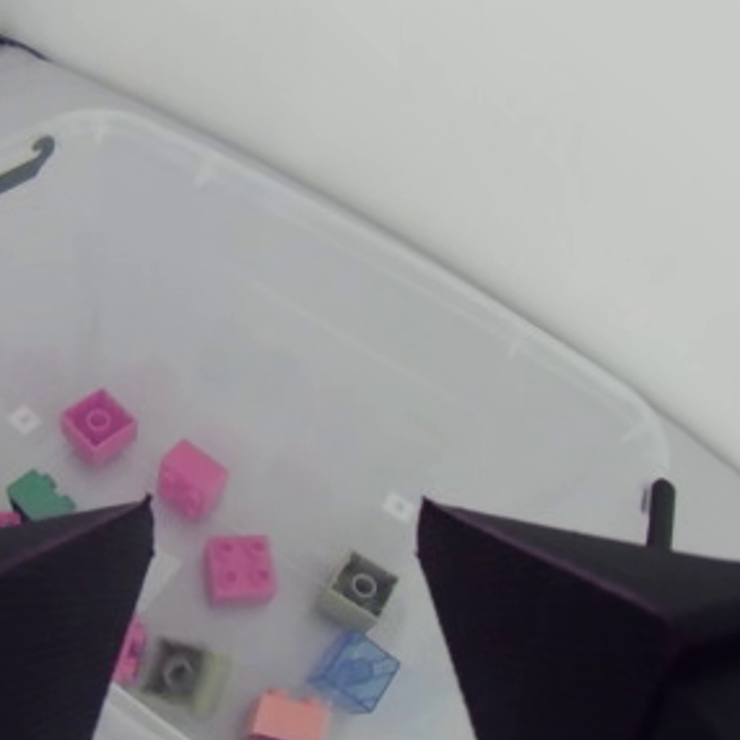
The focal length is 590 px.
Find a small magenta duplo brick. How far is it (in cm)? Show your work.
Location: (240, 551)
Edges: (206, 569), (273, 569)
Apparent span = 273 - 206 = 67 px
True span: about 3.4 cm
Distance from the camera = focal length * true span / apparent span = 590 * 3.4 / 67 = 29.9 cm
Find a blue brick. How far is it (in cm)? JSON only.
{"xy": [354, 673], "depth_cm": 26.0}
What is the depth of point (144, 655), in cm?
25.2
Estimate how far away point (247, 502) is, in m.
0.327
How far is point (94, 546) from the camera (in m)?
0.085
